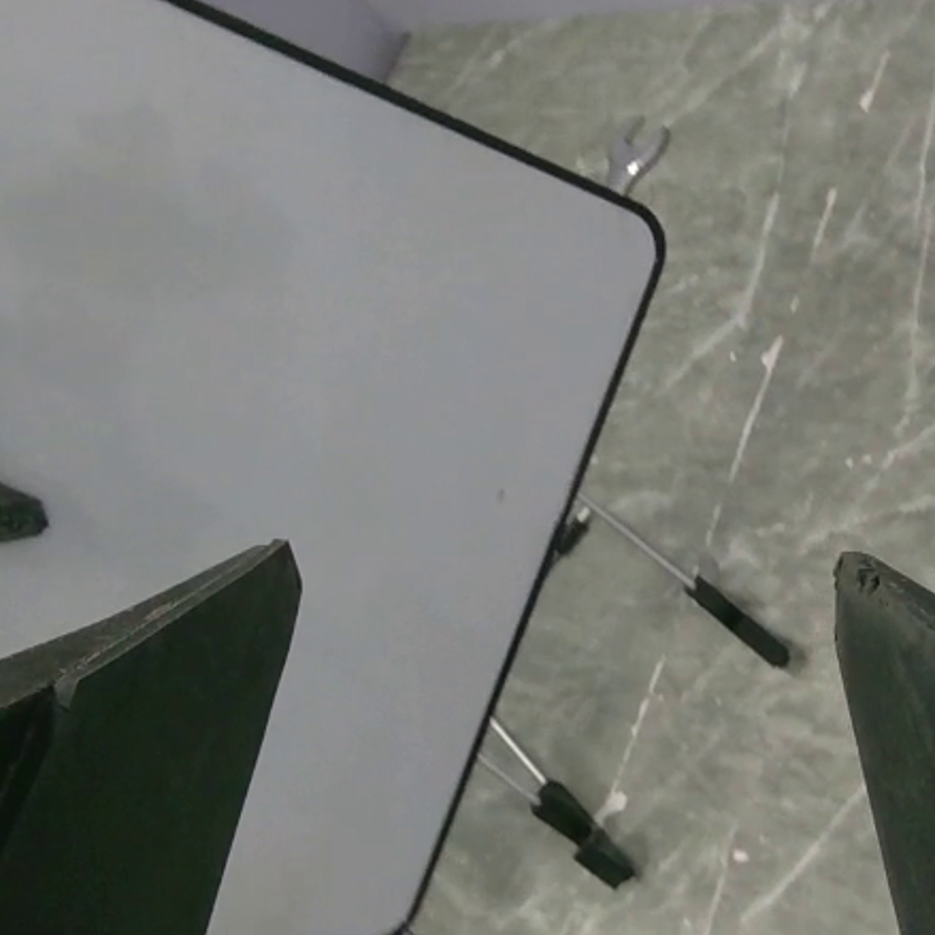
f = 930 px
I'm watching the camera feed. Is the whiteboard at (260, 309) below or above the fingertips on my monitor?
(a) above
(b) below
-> a
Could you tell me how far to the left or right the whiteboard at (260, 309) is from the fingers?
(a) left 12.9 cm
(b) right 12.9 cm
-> a
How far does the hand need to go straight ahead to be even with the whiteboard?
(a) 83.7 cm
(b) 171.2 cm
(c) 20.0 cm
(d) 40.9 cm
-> c
